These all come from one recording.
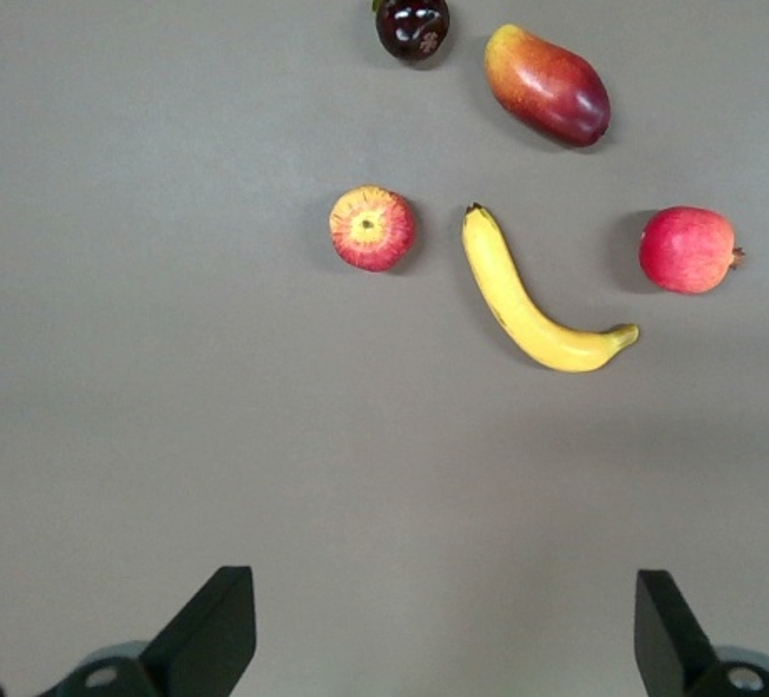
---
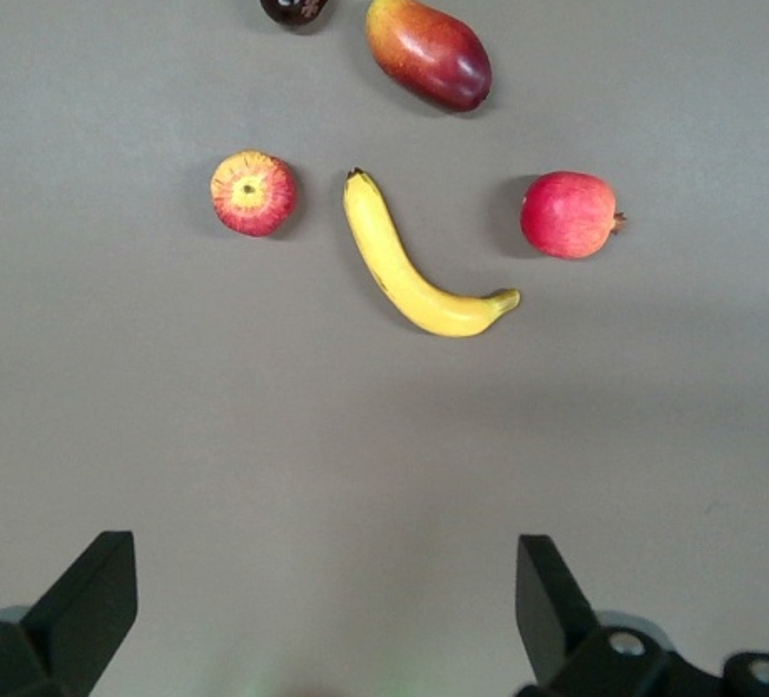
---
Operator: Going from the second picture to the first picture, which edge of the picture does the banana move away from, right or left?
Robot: Left
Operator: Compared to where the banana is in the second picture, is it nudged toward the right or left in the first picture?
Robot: Right
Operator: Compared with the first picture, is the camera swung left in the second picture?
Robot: No
